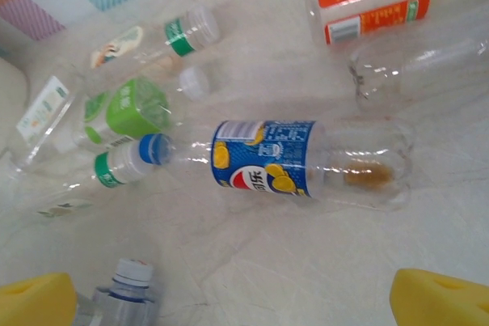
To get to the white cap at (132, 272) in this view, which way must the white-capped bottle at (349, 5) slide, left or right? left
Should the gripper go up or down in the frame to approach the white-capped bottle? up
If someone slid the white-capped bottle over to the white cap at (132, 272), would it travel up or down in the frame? down
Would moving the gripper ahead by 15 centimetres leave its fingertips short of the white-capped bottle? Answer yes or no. yes
